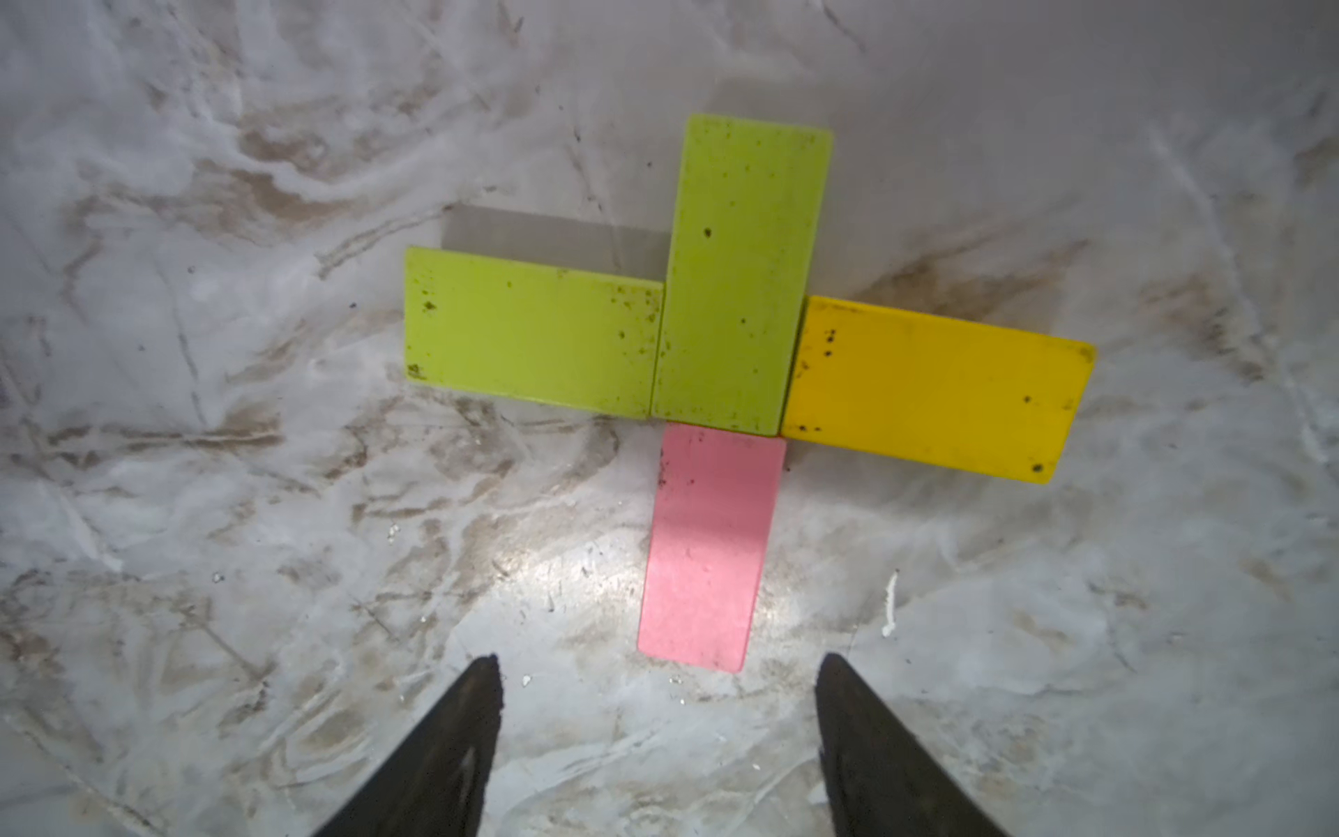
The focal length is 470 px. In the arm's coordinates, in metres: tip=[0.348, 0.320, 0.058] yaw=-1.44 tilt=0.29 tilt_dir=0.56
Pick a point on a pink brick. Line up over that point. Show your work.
Pink brick: pixel (709, 545)
Spot straight below the gripper: (675, 606)
Error right in the image ≈ 0.008 m
Error up in the image ≈ 0.017 m
Image right, in the arm's axes = (cos(yaw), sin(yaw)) = (cos(-1.44), sin(-1.44)) = (0.130, -0.991)
Image up, in the arm's axes = (-sin(yaw), cos(yaw)) = (0.991, 0.130)
Move = error right * image right + error up * image up = 0.008 * (0.130, -0.991) + 0.017 * (0.991, 0.130) = (0.018, -0.006) m
Target = tip + move = (0.348, 0.320) + (0.018, -0.006) = (0.366, 0.314) m
Length of the move = sqrt(0.018^2 + (-0.006)^2) = 0.019 m
Lined up before moving (within 0.02 m)? 0.019 < 0.02, so yes
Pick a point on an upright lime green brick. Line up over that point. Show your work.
Upright lime green brick: pixel (744, 277)
Spot straight below the gripper: (675, 606)
Error right in the image ≈ 0.014 m
Error up in the image ≈ 0.076 m
Image right, in the arm's axes = (cos(yaw), sin(yaw)) = (cos(-1.44), sin(-1.44)) = (0.130, -0.991)
Image up, in the arm's axes = (-sin(yaw), cos(yaw)) = (0.991, 0.130)
Move = error right * image right + error up * image up = 0.014 * (0.130, -0.991) + 0.076 * (0.991, 0.130) = (0.077, -0.004) m
Target = tip + move = (0.348, 0.320) + (0.077, -0.004) = (0.425, 0.316) m
Length of the move = sqrt(0.077^2 + (-0.004)^2) = 0.077 m
Lined up before moving (within 0.02 m)? 0.077 >= 0.02, so no
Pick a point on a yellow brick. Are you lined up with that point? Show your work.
Yellow brick: pixel (936, 388)
Spot straight below the gripper: (675, 606)
Error right in the image ≈ 0.057 m
Error up in the image ≈ 0.054 m
Image right, in the arm's axes = (cos(yaw), sin(yaw)) = (cos(-1.44), sin(-1.44)) = (0.130, -0.991)
Image up, in the arm's axes = (-sin(yaw), cos(yaw)) = (0.991, 0.130)
Move = error right * image right + error up * image up = 0.057 * (0.130, -0.991) + 0.054 * (0.991, 0.130) = (0.061, -0.049) m
Target = tip + move = (0.348, 0.320) + (0.061, -0.049) = (0.409, 0.271) m
Length of the move = sqrt(0.061^2 + (-0.049)^2) = 0.078 m
Lined up (within 0.02 m)? 0.078 >= 0.02, so no
